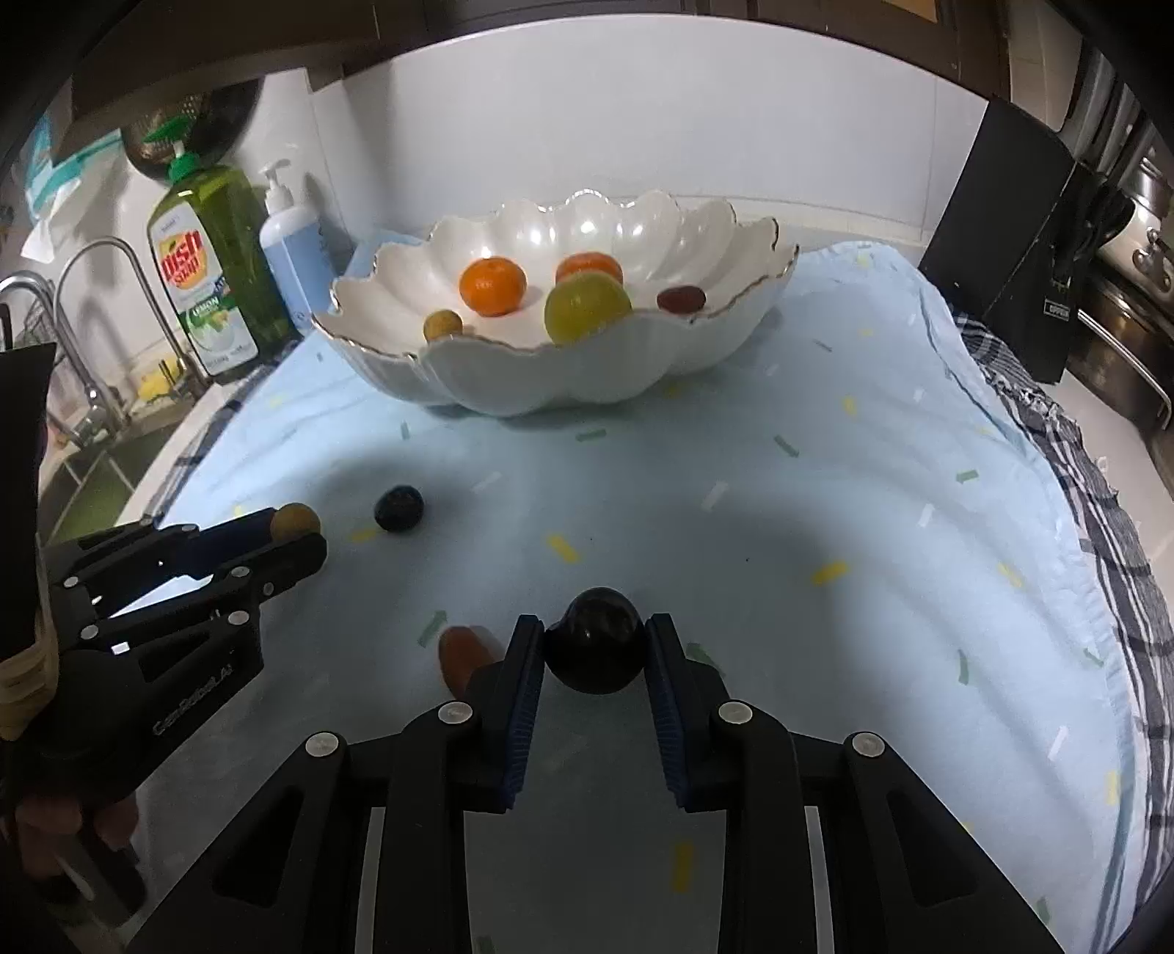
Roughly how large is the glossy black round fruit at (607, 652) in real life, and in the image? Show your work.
True size ≈ 2.6 cm
Edges: (564, 612), (635, 677)
Apparent size = sqrt((635 - 564)^2 + (677 - 612)^2) = 96 px
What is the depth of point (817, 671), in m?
0.126
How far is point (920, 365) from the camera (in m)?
0.235
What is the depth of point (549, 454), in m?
0.204
